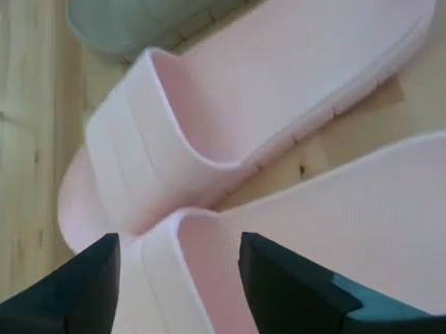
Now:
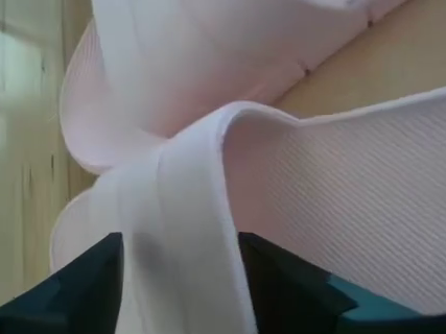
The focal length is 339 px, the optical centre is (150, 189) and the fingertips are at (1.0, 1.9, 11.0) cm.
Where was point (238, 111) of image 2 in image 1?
[184, 213]
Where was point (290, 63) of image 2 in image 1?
[213, 192]
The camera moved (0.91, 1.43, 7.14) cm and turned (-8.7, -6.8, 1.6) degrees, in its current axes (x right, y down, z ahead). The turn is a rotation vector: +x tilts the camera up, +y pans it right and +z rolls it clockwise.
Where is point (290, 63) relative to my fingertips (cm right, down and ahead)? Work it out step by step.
Same point in image 1: (213, 192)
Lens distortion: small
With the camera's turn undone = (213, 192) rotated by (8.7, 6.8, -1.6) degrees = (256, 137)
Parallax in y = 137 - 63 = 74 px
Pixels from centre = 137 - 189 = -52 px
Depth = (focal length × move down - pixels from centre × move ahead) / parallax = (339 × 1.43 - (-52) × 7.14) / 74 = (484.77 - (-371.28)) / 74 = 856.05 / 74 = 11.6 cm
Right of the camera = (x - centre x) × depth / focal length = (290 - 150) × 11.6 / 339 = 4.8 cm
Down from the camera = (y - centre y) × depth / focal length = (63 - 189) × 11.6 / 339 = -4.3 cm
Offset = (right, down, depth) - fingertips = (4.8, -4.3, 11.6) - (1.0, 1.9, 11.0) = (3.8, -6.2, 0.6) cm
Is that point where the fingertips would close? no
